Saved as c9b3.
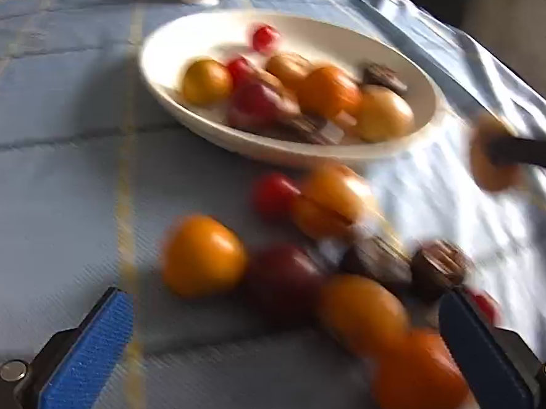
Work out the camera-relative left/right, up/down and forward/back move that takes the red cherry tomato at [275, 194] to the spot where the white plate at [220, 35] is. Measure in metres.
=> left by 0.060, up by 0.158, forward by 0.151
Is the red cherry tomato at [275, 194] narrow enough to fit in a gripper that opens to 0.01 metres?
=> No.
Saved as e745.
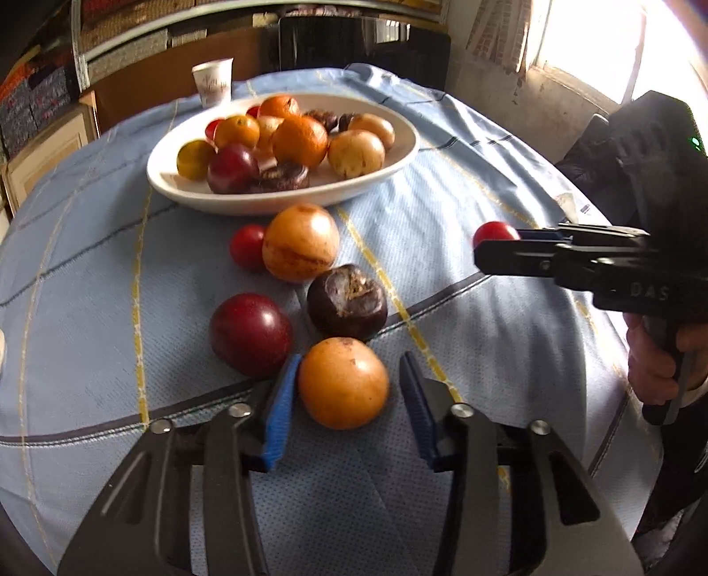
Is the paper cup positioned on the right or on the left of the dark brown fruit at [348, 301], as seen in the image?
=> left
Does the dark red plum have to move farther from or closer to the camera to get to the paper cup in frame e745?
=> farther
